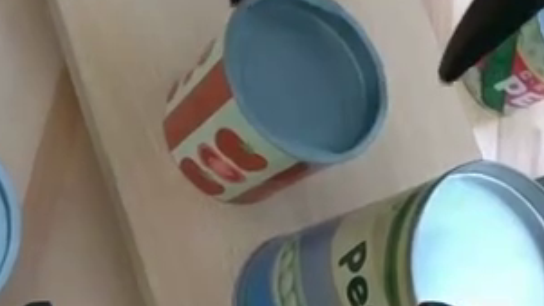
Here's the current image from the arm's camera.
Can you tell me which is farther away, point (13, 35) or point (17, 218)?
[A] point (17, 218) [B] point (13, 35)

[B] point (13, 35)

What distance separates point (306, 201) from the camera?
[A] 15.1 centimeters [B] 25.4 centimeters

[B] 25.4 centimeters

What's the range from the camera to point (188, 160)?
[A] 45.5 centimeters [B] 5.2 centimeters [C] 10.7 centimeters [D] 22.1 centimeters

[D] 22.1 centimeters

